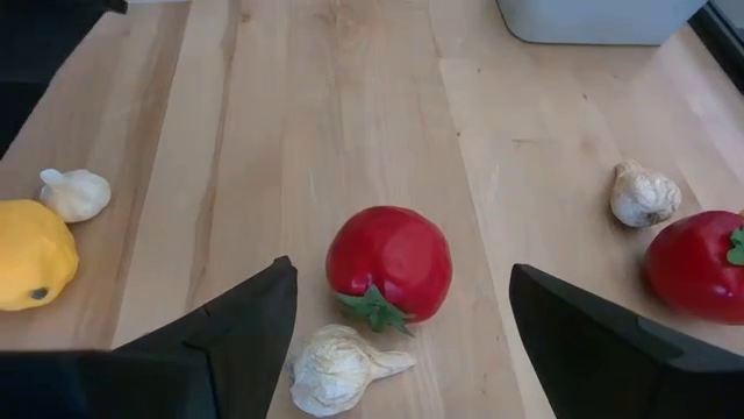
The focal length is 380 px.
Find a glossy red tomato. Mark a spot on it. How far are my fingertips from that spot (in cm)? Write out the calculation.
Where the fingertips would meet: pixel (410, 276), depth ≈ 10.9 cm
Glossy red tomato: pixel (388, 261), depth ≈ 18.7 cm
Ahead = object depth - fingertip depth = 18.7 - 10.9 = 7.8 cm
Right of the fingertips ≈ -0.3 cm
Down from the fingertips ≈ 0.6 cm
Distance = sqrt(ahead^2 + right^2 + down^2) = sqrt(7.8^2 + (-0.3)^2 + 0.6^2) = 7.8 cm
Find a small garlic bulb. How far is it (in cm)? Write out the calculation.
Position in the image: (646, 196)
Opposite edges: (629, 225), (654, 172)
Apparent size = sqrt((654 - 629)^2 + (225 - 172)^2) = 59 px
Real size ≈ 4.0 cm
Depth = focal length * real size / apparent size = 380 * 4.0 / 59 = 25.8 cm
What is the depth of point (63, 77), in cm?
30.8
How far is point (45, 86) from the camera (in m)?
0.14
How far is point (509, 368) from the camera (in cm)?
22.7
